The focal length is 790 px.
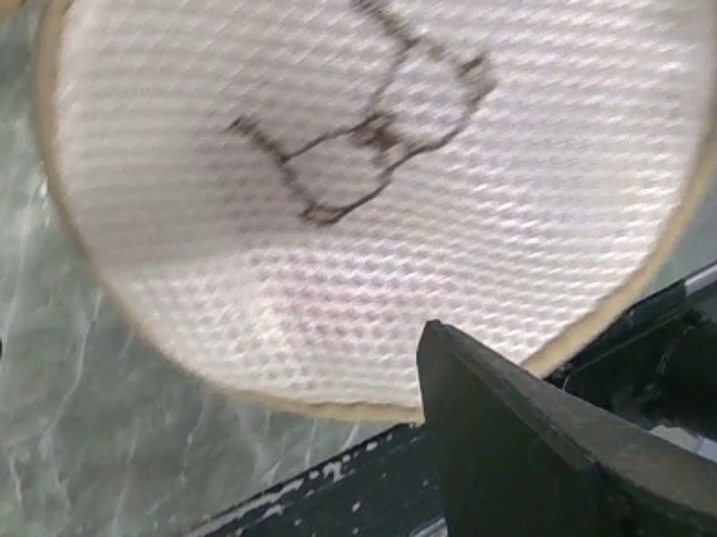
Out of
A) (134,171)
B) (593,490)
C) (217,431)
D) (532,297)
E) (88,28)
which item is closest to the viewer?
(593,490)

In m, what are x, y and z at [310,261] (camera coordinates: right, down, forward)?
(-0.012, -0.002, 0.190)

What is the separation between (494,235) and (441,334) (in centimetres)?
6.4

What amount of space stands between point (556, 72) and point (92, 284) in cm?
16.6

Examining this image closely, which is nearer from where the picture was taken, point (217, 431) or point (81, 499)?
point (81, 499)

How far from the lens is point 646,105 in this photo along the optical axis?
18.9 centimetres

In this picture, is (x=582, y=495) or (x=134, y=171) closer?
(x=582, y=495)

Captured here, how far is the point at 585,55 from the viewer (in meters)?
0.179

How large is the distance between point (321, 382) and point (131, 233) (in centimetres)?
6.6

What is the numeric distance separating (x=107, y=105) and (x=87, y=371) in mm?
140

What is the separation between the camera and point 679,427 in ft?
1.594

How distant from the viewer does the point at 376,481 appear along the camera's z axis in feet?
1.237

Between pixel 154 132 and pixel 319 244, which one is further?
pixel 319 244

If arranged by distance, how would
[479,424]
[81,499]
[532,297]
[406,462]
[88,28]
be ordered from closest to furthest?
[479,424] → [88,28] → [532,297] → [81,499] → [406,462]

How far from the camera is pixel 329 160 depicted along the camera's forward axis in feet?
0.578

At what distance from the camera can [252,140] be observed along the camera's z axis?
0.556ft

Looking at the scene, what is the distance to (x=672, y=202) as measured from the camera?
20.5 cm

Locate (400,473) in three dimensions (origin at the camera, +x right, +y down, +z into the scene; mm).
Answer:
(18, 97, 386)

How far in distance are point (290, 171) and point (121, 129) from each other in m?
0.038

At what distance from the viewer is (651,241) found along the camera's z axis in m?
0.209

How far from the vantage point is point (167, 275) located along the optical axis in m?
0.184

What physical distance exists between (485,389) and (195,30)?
3.52 inches

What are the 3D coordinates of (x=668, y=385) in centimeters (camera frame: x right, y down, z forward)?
(16.9, 6.5, 47.1)
